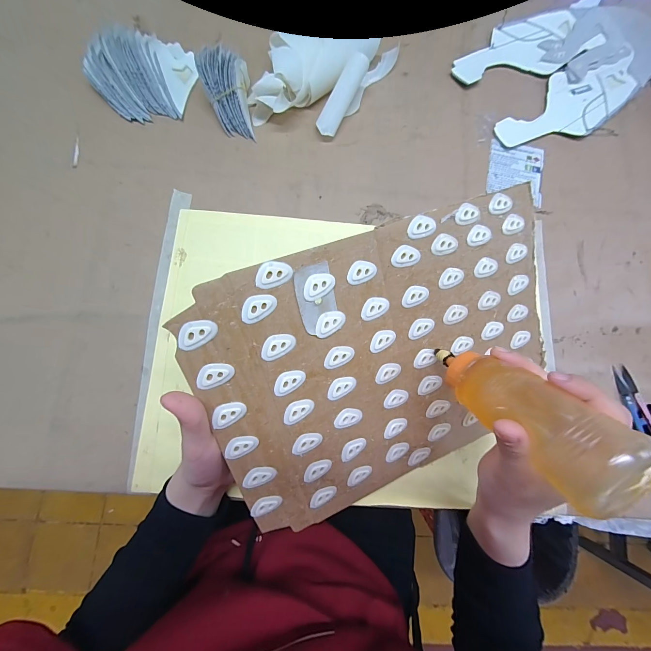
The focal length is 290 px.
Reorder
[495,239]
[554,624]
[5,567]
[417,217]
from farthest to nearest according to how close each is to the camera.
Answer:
[554,624]
[5,567]
[495,239]
[417,217]

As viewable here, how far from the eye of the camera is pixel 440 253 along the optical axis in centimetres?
24.3

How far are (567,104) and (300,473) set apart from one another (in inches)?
22.64

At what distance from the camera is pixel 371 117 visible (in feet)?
1.251

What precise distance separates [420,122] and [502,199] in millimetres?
208

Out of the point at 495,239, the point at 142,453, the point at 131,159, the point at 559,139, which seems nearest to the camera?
the point at 495,239

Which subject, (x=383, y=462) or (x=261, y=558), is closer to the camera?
(x=383, y=462)

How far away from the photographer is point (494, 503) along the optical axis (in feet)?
0.695

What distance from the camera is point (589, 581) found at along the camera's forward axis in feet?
3.089

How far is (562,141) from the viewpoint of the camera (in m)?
0.389

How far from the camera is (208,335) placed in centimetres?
19.4

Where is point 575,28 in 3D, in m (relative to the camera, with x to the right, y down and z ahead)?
(0.358, -0.425, 0.415)

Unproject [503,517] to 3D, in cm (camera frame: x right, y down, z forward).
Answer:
(13.3, 14.3, 21.6)

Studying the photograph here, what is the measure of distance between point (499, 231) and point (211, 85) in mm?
355

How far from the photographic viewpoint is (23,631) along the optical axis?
0.223 metres

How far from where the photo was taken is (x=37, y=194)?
1.084ft

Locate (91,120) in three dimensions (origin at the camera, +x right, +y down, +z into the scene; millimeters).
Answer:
(-288, -253, 357)

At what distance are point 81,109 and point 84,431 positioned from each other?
38.5 centimetres

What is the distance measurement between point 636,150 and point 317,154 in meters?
0.435

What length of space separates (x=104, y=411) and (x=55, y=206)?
24.2cm

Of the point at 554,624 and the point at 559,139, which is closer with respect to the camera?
the point at 559,139

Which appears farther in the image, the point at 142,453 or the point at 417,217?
the point at 142,453

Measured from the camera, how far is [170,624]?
231 millimetres
